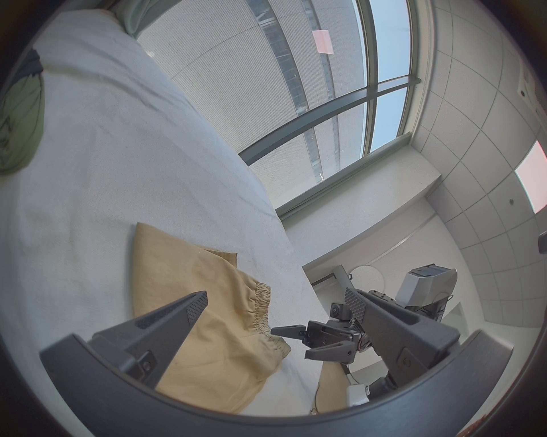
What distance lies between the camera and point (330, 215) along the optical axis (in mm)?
1958

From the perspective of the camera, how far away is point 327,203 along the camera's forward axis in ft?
6.600

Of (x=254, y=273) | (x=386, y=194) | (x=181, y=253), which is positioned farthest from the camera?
(x=386, y=194)

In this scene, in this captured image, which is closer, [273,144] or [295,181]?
[273,144]

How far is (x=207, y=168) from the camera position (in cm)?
47.4

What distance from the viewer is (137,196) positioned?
17.6 centimetres

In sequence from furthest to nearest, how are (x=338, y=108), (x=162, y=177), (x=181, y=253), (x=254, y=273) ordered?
(x=338, y=108), (x=254, y=273), (x=162, y=177), (x=181, y=253)

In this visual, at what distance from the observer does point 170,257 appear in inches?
6.40

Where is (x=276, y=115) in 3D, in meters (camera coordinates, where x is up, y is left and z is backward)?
(0.951, -0.029, -1.183)

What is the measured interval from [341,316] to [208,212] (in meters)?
0.360

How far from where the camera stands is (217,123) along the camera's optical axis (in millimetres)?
1044

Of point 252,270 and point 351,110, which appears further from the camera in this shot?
point 351,110

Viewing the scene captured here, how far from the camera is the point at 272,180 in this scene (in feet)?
5.742

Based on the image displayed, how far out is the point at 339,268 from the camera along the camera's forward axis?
2109 mm

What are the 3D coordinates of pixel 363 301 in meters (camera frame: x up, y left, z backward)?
(-0.045, -0.049, -0.067)

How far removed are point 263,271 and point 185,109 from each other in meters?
0.785

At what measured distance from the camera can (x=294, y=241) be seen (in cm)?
203.9

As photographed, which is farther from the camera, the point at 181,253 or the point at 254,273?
the point at 254,273

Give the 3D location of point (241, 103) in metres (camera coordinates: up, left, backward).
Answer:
(0.926, 0.255, -0.980)

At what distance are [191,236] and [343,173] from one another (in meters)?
2.079

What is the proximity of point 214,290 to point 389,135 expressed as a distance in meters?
2.919

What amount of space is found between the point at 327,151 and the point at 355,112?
1.934 ft

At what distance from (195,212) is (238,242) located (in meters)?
0.154
